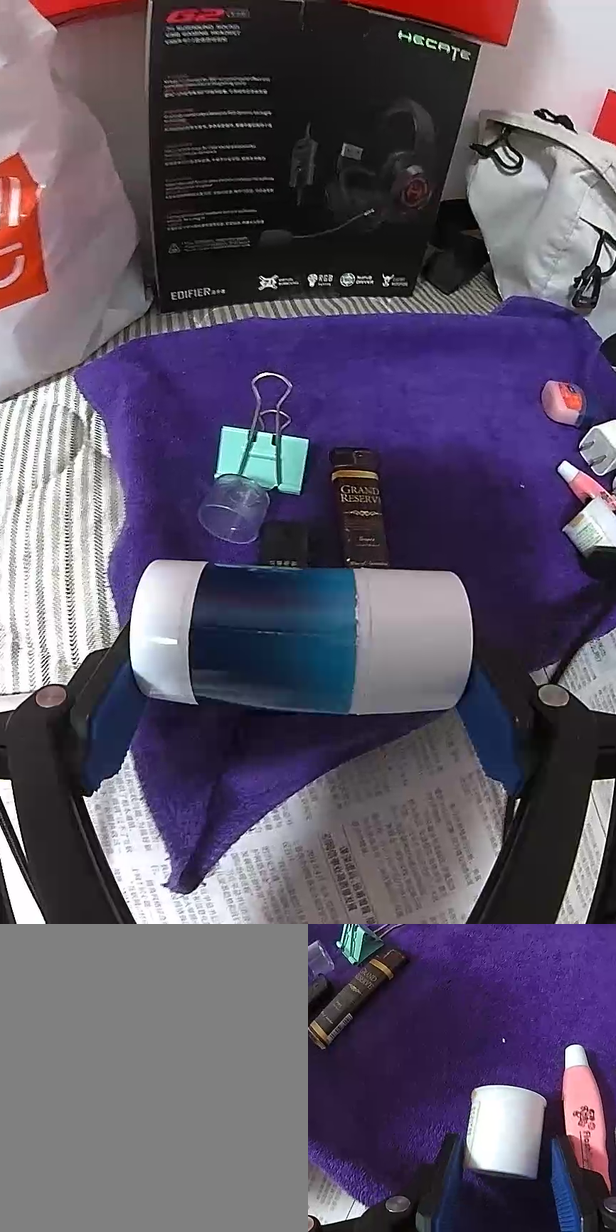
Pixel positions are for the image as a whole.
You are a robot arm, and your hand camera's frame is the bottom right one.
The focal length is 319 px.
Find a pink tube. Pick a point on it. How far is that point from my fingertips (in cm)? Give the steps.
Where the fingertips would meet: pixel (510, 1150), depth ≈ 12.9 cm
Pink tube: pixel (583, 1105), depth ≈ 12.4 cm
Forward = object depth - fingertip depth = 12.4 - 12.9 = -0.5 cm
Right of the fingertips ≈ 2.9 cm
Down from the fingertips ≈ -1.9 cm
Straight-line distance = sqrt(forward^2 + right^2 + down^2) = sqrt((-0.5)^2 + 2.9^2 + (-1.9)^2) = 3.5 cm
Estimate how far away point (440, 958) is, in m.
0.191
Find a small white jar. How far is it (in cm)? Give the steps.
Position in the image: (506, 1126)
Edges: (499, 1175), (510, 1086)
Size in pixels = sqrt((510 - 499)^2 + (1175 - 1086)^2) = 90 px
True size ≈ 3.2 cm
Distance from the camera = focal length * true size / size in pixels = 319 * 3.2 / 90 = 11.3 cm
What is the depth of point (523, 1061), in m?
0.150
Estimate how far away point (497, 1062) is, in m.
0.152
